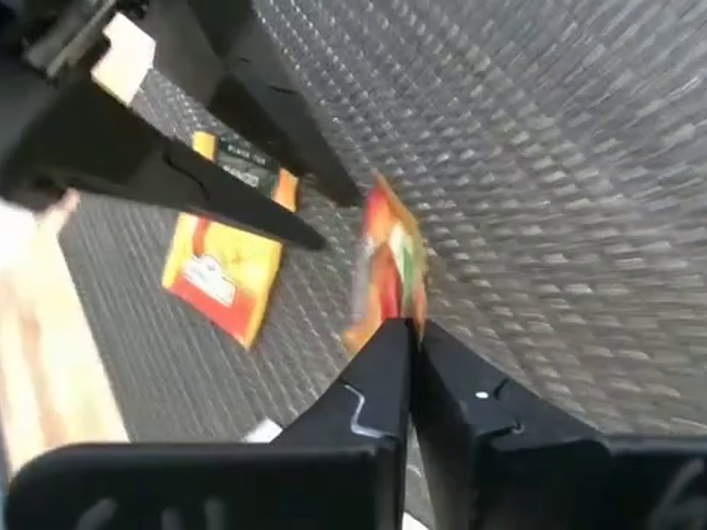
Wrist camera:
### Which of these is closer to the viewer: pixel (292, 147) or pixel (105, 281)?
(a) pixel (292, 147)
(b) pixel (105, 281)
a

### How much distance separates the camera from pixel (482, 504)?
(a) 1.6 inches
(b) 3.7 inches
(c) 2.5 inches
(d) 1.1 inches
c

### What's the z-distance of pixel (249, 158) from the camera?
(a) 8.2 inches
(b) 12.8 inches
a

